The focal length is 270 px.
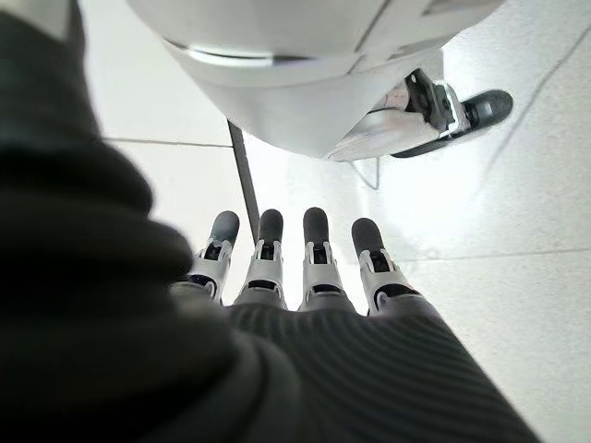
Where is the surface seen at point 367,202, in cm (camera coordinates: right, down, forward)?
(19.3, -4.1, 54.9)

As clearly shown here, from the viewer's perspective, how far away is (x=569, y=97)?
40.4 centimetres

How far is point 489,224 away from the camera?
47.8 centimetres

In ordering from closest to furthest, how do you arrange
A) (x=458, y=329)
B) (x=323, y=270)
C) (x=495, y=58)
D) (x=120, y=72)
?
(x=323, y=270), (x=120, y=72), (x=495, y=58), (x=458, y=329)

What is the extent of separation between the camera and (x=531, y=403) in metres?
0.499

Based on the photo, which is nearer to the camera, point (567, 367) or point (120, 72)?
point (120, 72)

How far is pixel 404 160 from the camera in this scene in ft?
1.673

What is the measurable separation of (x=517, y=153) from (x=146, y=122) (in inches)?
22.56

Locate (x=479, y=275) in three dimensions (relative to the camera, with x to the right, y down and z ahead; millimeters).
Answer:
(377, 95, 498)

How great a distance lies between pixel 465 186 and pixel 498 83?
0.167m

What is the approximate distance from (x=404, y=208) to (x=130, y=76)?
1.624 feet

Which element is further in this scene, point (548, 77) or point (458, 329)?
point (458, 329)

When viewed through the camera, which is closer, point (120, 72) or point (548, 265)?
point (120, 72)

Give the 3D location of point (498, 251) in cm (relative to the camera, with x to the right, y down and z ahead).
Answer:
(39.6, 4.9, 48.0)

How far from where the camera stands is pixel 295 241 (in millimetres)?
622

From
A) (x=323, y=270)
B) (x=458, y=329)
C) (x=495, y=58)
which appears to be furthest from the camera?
(x=458, y=329)

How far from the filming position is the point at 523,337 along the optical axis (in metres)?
0.487

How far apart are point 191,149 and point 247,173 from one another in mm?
173

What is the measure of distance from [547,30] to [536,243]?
329 millimetres

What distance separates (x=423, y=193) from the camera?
50.9cm

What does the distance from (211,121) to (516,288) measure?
61.6 cm

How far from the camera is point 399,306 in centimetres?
8.2

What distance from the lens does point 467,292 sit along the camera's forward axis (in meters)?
0.511
